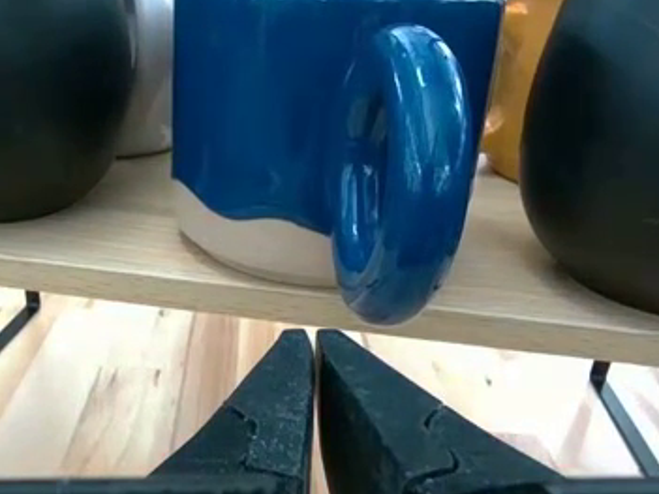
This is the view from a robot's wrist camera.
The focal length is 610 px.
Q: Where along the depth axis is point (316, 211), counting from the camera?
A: 0.170 m
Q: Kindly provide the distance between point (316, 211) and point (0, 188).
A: 0.112 m
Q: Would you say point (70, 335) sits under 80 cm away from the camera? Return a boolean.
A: true
